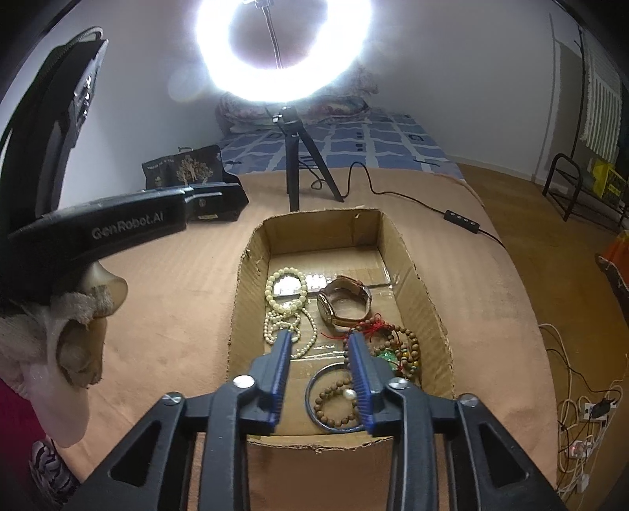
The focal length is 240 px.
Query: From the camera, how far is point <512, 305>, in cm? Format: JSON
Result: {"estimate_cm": 25.5}
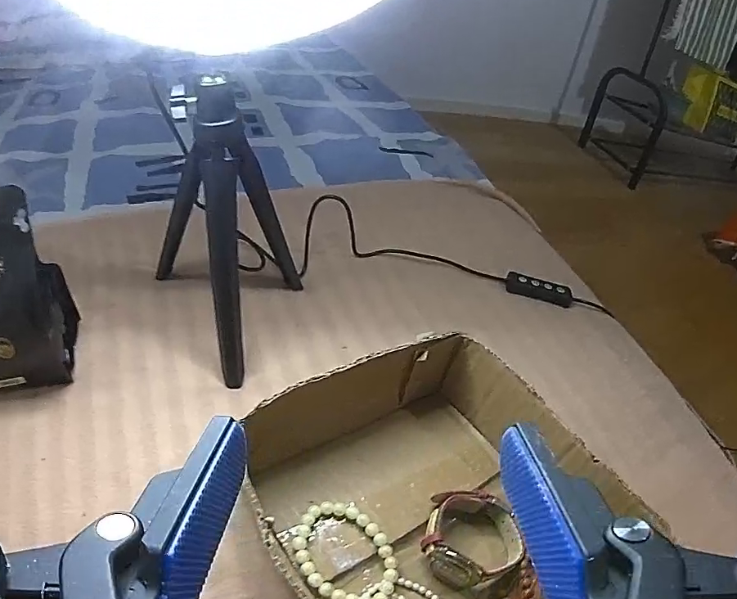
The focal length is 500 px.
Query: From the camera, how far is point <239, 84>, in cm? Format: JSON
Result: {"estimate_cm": 84.1}
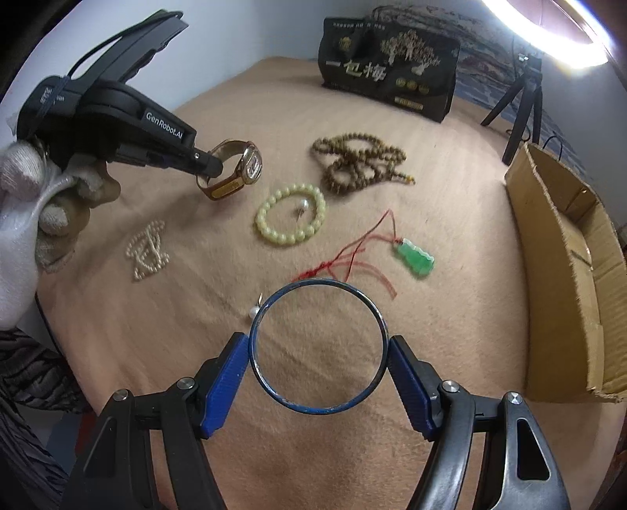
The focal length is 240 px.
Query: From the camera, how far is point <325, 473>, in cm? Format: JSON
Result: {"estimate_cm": 10.5}
